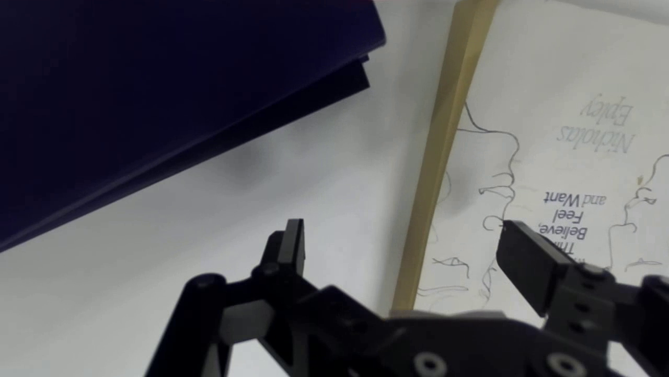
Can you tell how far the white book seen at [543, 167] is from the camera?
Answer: About 19cm.
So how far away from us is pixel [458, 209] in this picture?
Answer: It's roughly 19cm from the lens.
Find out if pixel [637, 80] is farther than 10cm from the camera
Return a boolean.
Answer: true
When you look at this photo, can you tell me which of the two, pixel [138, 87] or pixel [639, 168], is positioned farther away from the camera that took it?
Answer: I'd go with pixel [639, 168].
